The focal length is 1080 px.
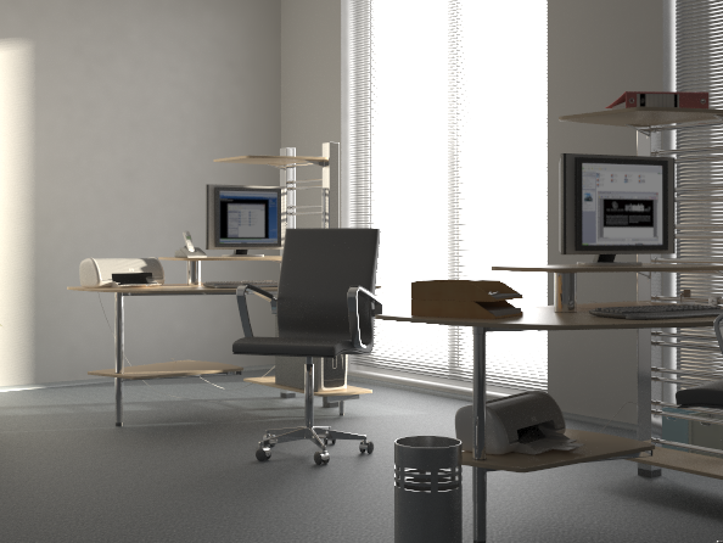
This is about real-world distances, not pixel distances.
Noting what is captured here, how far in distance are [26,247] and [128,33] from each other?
168cm

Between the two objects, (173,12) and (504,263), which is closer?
(504,263)

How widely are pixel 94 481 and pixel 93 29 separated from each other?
3967 millimetres

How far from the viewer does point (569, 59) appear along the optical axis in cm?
595

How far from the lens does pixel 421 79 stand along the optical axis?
706 cm

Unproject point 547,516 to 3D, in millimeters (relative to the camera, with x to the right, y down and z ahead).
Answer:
(662, 874, 3887)

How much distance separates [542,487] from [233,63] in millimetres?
4753

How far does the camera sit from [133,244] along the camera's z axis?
7.63 metres

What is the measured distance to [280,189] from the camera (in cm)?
641

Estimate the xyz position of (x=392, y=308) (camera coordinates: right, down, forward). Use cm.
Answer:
(21, 25, 736)

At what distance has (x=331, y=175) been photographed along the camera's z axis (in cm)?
635

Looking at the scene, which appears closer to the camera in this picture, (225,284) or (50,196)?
(225,284)

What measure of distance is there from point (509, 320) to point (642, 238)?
963 millimetres

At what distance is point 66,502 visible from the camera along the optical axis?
409 centimetres

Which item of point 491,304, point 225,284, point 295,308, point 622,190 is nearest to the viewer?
point 491,304

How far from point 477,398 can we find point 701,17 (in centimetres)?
282

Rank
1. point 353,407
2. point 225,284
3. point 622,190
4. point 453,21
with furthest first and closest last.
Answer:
point 453,21 → point 353,407 → point 225,284 → point 622,190

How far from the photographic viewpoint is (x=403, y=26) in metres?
7.21

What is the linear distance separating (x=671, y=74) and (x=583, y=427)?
6.18 feet

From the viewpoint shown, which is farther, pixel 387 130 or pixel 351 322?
pixel 387 130

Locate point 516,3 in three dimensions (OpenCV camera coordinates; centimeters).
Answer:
(94, -163, 653)

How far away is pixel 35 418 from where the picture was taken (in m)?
6.01

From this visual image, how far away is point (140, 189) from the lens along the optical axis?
7.65 m
